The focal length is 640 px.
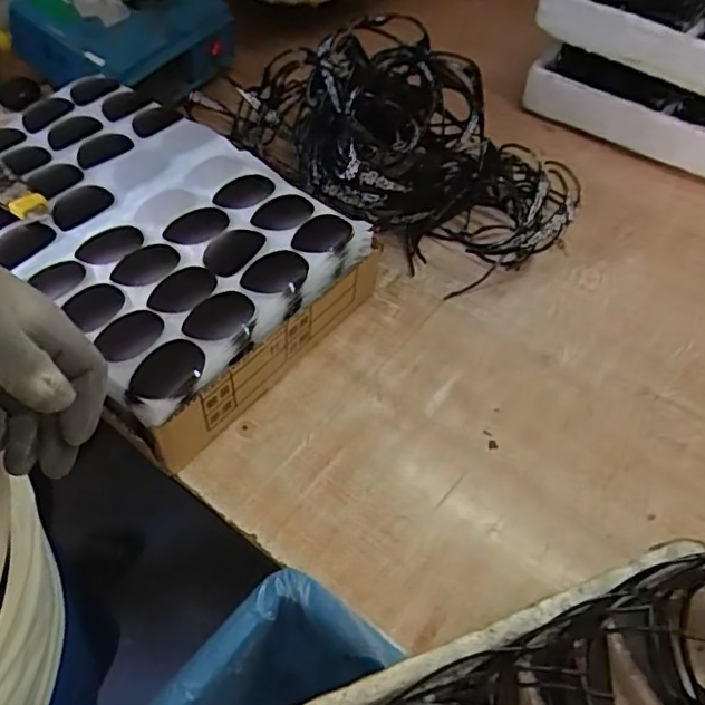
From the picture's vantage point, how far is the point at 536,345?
0.67 m

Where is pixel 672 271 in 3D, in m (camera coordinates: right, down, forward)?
(0.366, -0.092, 0.755)

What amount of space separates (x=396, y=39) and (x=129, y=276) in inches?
17.88

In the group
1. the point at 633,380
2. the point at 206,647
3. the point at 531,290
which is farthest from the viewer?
the point at 531,290

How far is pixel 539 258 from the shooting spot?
72.7 centimetres

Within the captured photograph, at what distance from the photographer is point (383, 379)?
2.049 ft

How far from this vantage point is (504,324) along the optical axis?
2.241ft

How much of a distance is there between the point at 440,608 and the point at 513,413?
203mm

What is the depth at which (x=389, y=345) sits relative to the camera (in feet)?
2.16

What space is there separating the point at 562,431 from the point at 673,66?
50.4 centimetres

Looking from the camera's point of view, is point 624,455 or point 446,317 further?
point 446,317

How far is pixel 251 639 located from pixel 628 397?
41.4 cm

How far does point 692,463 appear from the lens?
1.935 feet

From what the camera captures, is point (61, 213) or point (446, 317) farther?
point (446, 317)

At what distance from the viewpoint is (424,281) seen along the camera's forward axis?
0.71m

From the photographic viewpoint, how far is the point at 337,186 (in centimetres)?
70.8

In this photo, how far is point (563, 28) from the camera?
84.1 centimetres

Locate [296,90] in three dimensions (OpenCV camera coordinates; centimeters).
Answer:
(-7.5, -34.3, 83.9)

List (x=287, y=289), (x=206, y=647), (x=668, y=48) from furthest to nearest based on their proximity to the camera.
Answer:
(x=668, y=48) → (x=287, y=289) → (x=206, y=647)

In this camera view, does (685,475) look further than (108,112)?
No

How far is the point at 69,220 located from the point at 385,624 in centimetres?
46.5

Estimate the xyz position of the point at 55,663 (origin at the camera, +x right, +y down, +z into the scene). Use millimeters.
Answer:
(-226, 236, 468)

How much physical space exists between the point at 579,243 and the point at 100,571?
1.01m
